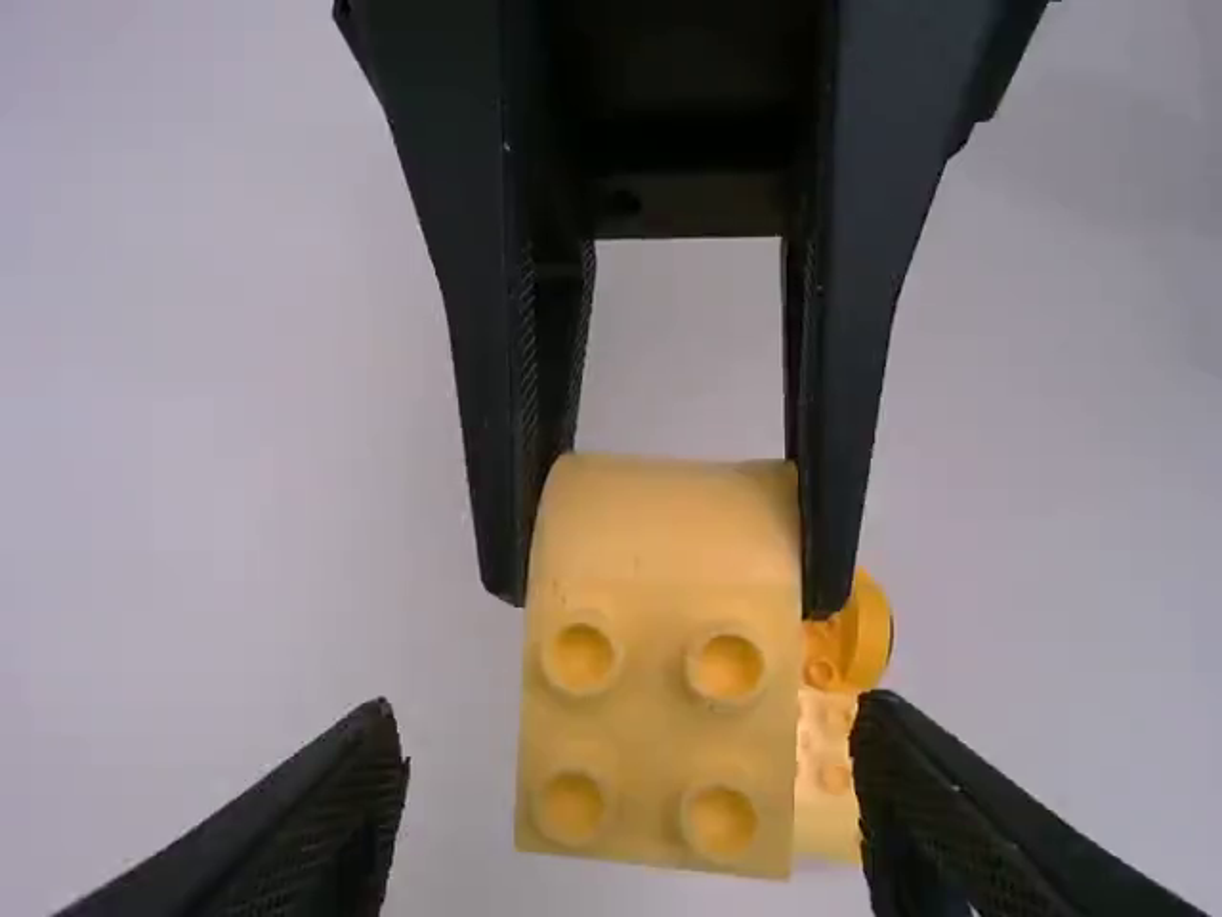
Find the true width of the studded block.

3.1 cm

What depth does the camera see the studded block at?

8.4 cm

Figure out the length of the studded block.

4.9 cm

